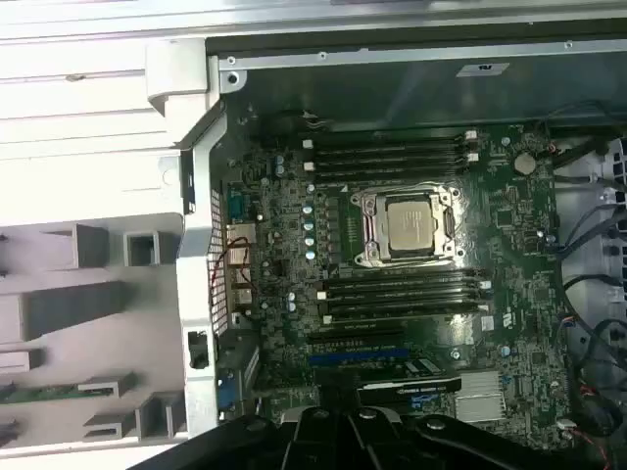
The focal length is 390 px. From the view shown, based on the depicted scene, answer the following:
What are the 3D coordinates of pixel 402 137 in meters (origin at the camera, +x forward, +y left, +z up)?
(0.360, -0.084, 0.096)

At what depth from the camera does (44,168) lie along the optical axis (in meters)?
0.37

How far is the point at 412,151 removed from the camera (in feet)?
1.18

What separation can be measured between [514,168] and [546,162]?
0.03m

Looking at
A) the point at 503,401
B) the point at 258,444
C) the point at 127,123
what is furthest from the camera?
the point at 127,123

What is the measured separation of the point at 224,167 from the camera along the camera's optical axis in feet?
0.97

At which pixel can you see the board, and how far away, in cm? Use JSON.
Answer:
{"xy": [285, 196], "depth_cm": 35.8}

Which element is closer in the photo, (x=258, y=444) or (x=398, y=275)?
(x=258, y=444)

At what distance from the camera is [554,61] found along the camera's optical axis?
23.1 centimetres

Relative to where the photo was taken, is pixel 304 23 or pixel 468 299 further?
pixel 304 23

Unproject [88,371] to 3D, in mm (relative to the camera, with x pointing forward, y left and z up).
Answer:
(359, 209, -122)

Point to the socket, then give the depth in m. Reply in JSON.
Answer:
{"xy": [409, 223], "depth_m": 0.353}

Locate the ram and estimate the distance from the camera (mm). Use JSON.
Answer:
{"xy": [34, 393], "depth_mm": 355}

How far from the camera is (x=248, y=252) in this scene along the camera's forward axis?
33.2 cm

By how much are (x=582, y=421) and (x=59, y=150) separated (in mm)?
557

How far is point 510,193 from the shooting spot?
0.36 meters

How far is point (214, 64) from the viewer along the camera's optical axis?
0.21 m

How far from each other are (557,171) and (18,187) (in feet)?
1.72

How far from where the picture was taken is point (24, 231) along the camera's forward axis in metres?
0.36

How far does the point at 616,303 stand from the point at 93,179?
509mm
